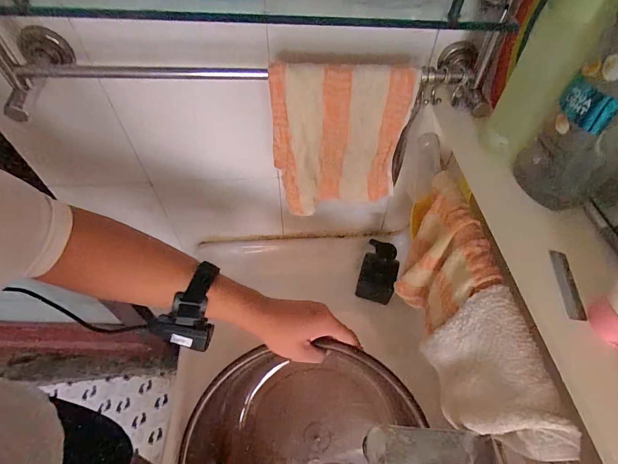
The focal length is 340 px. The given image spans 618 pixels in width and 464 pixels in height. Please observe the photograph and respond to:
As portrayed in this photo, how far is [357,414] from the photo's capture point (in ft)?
1.794

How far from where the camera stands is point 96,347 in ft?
4.014

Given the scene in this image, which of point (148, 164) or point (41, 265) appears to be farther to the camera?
point (148, 164)

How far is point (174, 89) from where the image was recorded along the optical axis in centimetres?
40.6

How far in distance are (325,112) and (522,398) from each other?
338mm

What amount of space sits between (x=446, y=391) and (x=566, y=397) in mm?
143

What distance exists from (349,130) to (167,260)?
0.265 m

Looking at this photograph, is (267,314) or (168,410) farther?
(168,410)

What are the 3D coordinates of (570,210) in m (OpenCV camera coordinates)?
(0.227, -0.019, 0.281)

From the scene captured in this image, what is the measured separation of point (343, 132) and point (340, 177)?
0.256 ft

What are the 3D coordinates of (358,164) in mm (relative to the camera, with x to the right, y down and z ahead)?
(66, -90, 447)

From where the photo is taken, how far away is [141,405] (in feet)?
3.854

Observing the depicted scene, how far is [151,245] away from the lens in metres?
0.411

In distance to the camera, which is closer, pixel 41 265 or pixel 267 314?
pixel 41 265

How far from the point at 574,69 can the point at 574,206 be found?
0.363ft

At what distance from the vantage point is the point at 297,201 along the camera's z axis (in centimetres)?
47.0

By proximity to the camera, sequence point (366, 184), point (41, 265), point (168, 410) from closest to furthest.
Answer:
point (41, 265) → point (366, 184) → point (168, 410)

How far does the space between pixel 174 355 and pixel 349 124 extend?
1.136 metres

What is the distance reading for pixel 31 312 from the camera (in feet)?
3.278

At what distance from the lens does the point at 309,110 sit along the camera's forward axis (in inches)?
15.12

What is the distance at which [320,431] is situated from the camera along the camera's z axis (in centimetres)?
54.8

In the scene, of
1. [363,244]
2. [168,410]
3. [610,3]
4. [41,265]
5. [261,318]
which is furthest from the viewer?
[168,410]

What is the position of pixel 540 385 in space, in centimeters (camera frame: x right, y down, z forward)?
(18.7, 12.3, 26.8)
